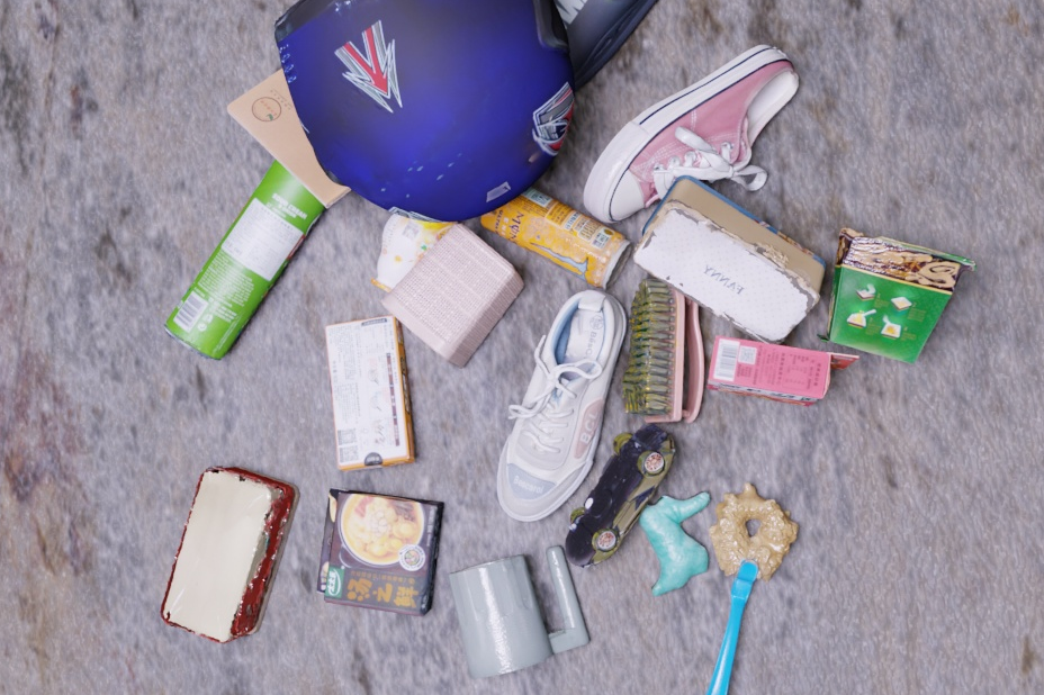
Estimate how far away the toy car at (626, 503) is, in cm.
100.3
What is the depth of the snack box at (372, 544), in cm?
104.7
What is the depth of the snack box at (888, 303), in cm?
95.8
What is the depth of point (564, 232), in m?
0.99
